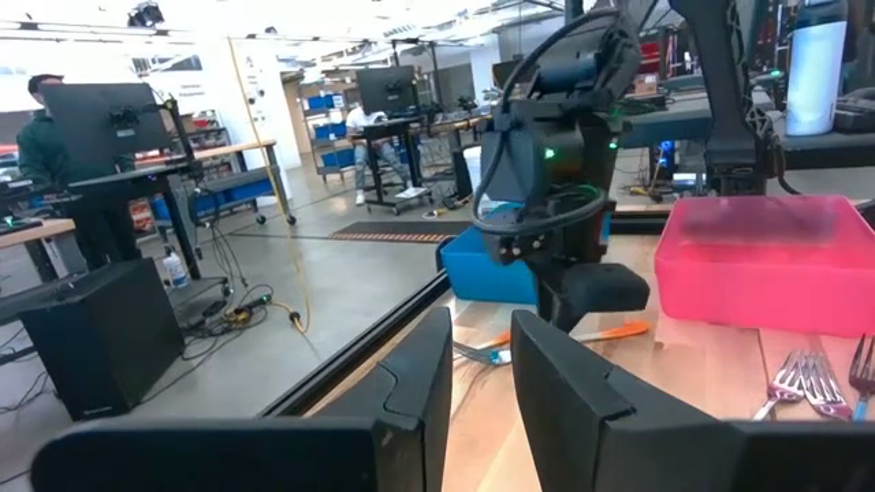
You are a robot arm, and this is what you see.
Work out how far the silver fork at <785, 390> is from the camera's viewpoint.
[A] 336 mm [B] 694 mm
[A]
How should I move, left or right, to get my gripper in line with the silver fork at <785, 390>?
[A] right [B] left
[A]
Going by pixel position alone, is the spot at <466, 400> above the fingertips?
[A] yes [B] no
[B]
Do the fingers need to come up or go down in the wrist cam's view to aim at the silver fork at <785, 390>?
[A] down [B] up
[A]
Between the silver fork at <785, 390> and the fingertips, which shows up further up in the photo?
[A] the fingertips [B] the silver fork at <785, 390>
[A]
